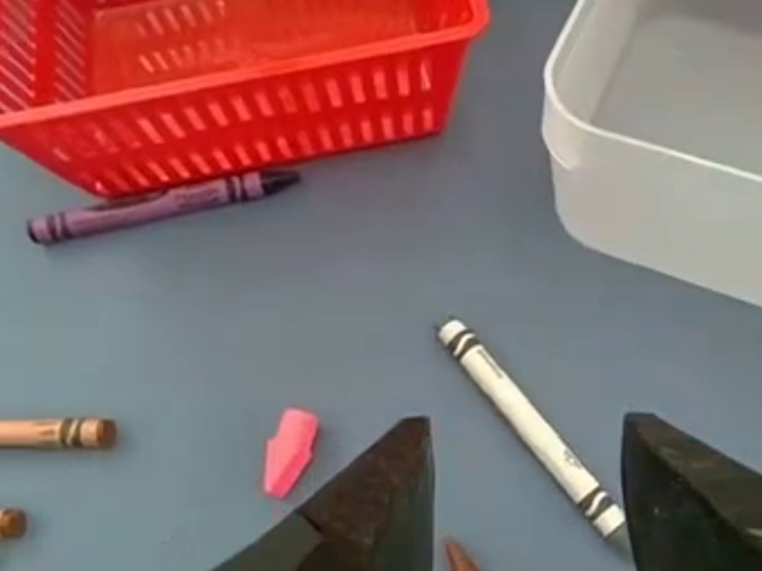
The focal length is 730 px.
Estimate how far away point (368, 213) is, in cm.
24.9
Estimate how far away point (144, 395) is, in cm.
22.6
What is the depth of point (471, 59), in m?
0.274
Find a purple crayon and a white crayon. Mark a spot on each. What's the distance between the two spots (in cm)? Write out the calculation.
Purple crayon: at (70, 225), depth ≈ 24.4 cm
White crayon: at (460, 341), depth ≈ 22.1 cm
Difference across the image ≈ 13.7 cm
Depth difference = 24.4 − 22.1 = 2.3 cm
Total distance = √(difference across the image² + depth difference²) = √(13.7² + 2.3²) = 13.9 cm
